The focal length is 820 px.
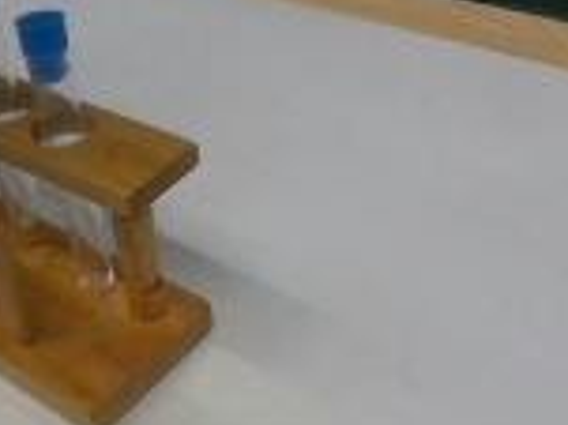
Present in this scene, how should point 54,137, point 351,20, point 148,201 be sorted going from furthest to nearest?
point 351,20
point 54,137
point 148,201

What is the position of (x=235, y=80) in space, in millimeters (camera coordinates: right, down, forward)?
(-30, -74, 478)

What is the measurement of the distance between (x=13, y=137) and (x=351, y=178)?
178 millimetres

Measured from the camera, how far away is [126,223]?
0.889ft

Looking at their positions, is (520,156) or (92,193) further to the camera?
(520,156)

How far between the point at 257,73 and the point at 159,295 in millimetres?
217

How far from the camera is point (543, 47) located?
1.777ft

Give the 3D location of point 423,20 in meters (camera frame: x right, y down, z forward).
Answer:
(0.089, -0.125, 0.575)

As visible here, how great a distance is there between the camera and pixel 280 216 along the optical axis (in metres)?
0.376

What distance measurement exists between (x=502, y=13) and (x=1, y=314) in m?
0.419

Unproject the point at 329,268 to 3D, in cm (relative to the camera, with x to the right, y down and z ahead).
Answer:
(1.8, 2.4, 34.7)

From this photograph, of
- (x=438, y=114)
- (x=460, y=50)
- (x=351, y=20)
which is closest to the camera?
(x=438, y=114)

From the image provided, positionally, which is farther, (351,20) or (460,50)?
(351,20)

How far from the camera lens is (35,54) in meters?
0.258

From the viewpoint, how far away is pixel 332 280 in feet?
1.122

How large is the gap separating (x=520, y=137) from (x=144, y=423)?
243 mm

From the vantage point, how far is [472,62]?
488 millimetres

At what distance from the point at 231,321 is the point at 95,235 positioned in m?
0.064

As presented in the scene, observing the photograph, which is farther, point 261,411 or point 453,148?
point 453,148

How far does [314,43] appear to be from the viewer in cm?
51.1

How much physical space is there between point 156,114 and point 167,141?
0.186m

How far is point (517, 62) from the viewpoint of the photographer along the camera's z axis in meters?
0.487

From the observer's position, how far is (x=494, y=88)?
46.3 centimetres
